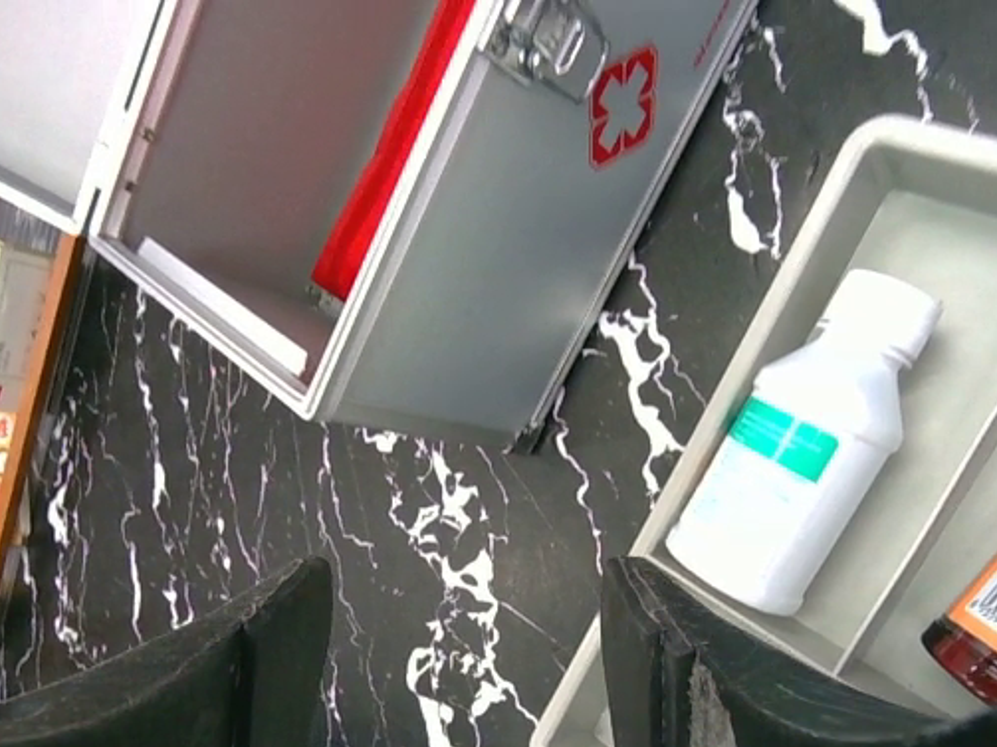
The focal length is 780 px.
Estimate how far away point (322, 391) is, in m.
0.222
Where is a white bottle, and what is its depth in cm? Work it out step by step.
Pixel: (815, 430)
Edges: (727, 593), (899, 280)
Size in the image = √((899 − 727)² + (593 − 280)²) = 357 px
Actual size ≈ 10.0 cm
Distance from the camera = focal length × actual size / size in the image = 780 × 10.0 / 357 = 21.8 cm
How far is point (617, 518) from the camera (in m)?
0.298
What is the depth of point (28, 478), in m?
0.561
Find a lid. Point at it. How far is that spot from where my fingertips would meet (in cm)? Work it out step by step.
Where the fingertips would meet: pixel (464, 570), depth ≈ 14.9 cm
Lid: pixel (883, 312), depth ≈ 21.6 cm
Forward = object depth − fingertip depth = 21.6 − 14.9 = 6.7 cm
Right of the fingertips ≈ 11.3 cm
Down from the fingertips ≈ -6.4 cm
Total distance = √(forward² + right² + down²) = √(6.7² + 11.3² + (-6.4)²) = 14.6 cm
